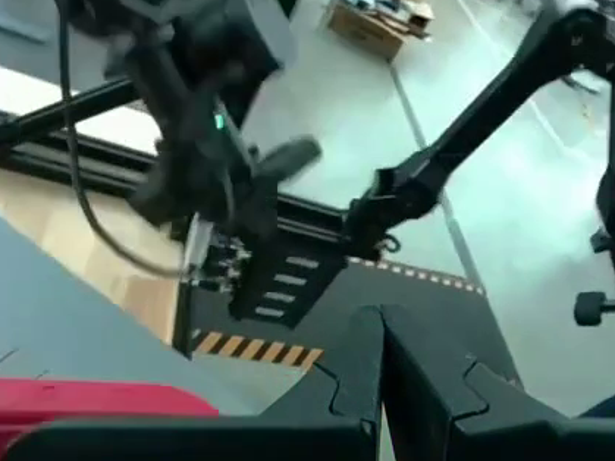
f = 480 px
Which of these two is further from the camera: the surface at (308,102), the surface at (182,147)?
surface at (308,102)
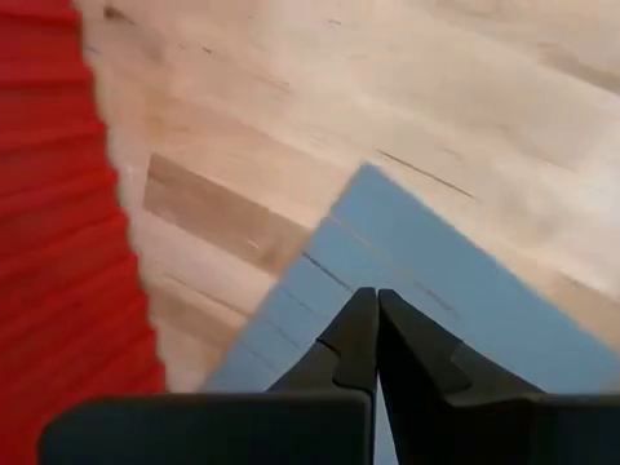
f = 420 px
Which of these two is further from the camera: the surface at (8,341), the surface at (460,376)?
surface at (8,341)
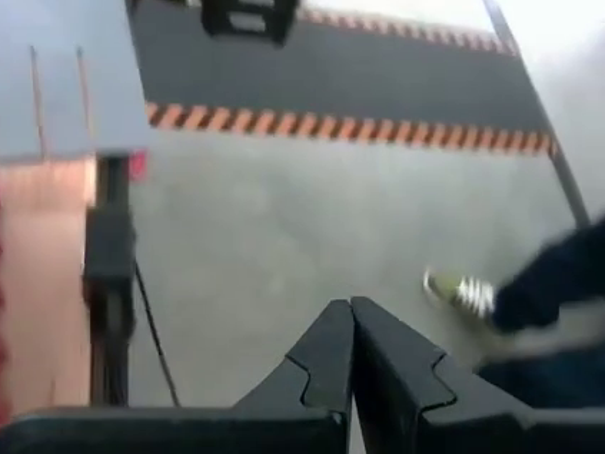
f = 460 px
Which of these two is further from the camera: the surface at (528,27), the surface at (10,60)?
surface at (528,27)
